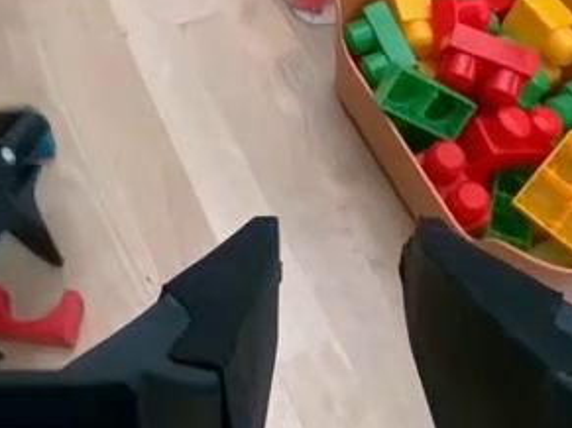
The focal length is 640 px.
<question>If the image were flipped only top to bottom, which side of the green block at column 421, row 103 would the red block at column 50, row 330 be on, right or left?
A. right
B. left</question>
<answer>B.</answer>
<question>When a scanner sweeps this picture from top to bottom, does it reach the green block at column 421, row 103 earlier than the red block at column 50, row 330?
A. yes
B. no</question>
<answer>A.</answer>
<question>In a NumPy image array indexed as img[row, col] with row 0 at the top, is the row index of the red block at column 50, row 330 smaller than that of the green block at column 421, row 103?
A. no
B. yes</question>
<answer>A.</answer>
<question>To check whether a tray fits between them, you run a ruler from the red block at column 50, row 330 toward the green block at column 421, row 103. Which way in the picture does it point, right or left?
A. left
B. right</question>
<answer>B.</answer>
